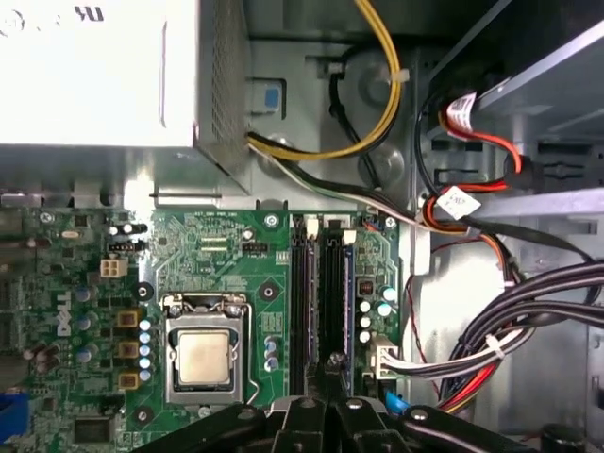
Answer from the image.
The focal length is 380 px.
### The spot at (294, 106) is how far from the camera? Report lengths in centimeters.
approx. 23.8 centimeters

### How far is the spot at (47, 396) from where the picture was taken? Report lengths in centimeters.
approx. 22.1 centimeters

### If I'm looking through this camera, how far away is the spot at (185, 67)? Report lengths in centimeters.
approx. 8.3 centimeters

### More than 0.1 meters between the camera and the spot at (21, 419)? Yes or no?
yes

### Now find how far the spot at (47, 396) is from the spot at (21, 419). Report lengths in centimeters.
approx. 1.7 centimeters

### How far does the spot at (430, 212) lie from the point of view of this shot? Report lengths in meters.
approx. 0.206 meters

